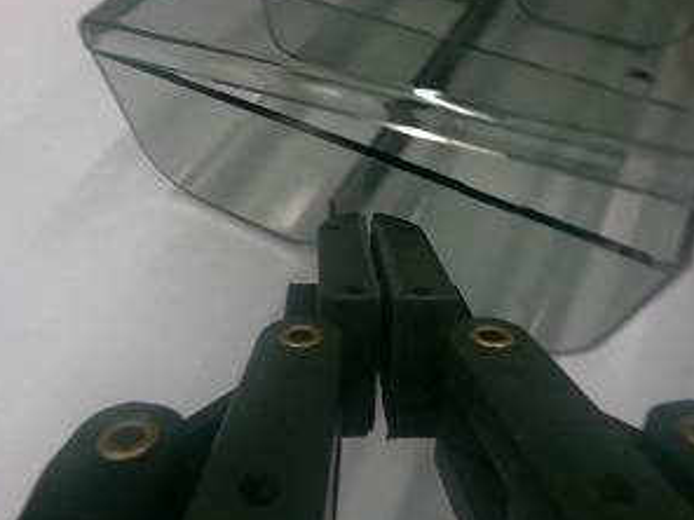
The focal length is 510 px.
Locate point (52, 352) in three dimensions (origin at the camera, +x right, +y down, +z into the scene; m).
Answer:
(-0.071, 0.022, 0.120)

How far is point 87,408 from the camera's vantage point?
11.2cm

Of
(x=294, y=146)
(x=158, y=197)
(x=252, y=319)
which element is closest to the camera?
(x=294, y=146)

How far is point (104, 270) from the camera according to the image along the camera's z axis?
13.2cm

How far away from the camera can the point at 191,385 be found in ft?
0.377

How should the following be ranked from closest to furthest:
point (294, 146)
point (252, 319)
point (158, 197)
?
point (294, 146)
point (252, 319)
point (158, 197)

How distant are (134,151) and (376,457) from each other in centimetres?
11.5

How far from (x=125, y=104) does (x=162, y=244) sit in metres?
0.037

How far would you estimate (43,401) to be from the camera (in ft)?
0.371

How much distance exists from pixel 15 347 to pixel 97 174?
0.056 metres

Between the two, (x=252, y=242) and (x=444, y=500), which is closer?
(x=444, y=500)

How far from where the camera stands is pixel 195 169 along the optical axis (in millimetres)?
130

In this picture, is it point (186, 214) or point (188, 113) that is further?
point (186, 214)

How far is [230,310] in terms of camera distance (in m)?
0.125

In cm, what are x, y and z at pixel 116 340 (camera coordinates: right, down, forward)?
(-5.6, 2.0, 12.1)

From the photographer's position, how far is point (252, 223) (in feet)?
0.457

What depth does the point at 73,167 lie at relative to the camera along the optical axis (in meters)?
0.152

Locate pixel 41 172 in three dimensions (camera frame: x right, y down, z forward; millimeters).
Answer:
(-93, -27, 152)

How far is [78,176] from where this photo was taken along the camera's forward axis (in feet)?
0.493

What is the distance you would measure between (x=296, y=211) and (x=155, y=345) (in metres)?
0.046

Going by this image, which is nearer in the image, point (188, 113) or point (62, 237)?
point (188, 113)

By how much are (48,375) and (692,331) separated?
0.151 m

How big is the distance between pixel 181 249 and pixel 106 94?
73 mm
